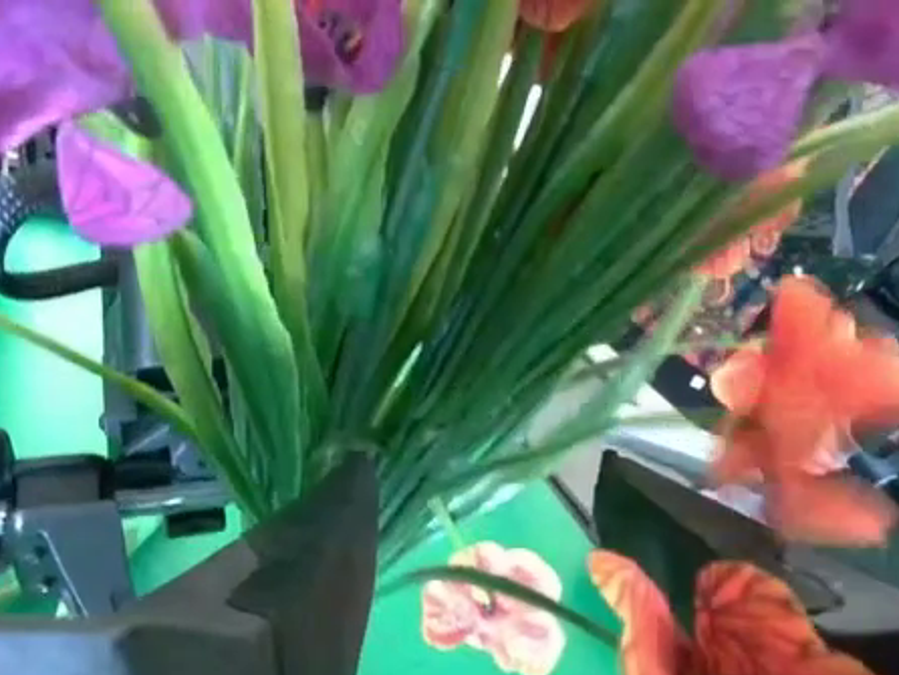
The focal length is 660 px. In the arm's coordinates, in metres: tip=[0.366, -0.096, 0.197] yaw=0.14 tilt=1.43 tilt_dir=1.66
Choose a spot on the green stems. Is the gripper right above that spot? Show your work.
Green stems: at (386, 262)
Spot straight below the gripper: (493, 482)
Offset right in the picture: about -0.028 m
Offset up in the picture: about 0.011 m
Picture right, in the arm's axes = (cos(yaw), sin(yaw)) = (cos(0.14), sin(0.14)) = (0.990, 0.140)
Picture up, in the arm's axes = (-sin(yaw), cos(yaw)) = (-0.140, 0.990)
Move = offset right * picture right + offset up * picture up = -0.028 * (0.990, 0.140) + 0.011 * (-0.140, 0.990) = (-0.029, 0.007) m
New position = tip + move = (0.366, -0.096) + (-0.029, 0.007) = (0.337, -0.089) m
Length of the move = sqrt((-0.029)^2 + 0.007^2) = 0.030 m
Lined up (within 0.02 m)? 0.030 >= 0.02, so no
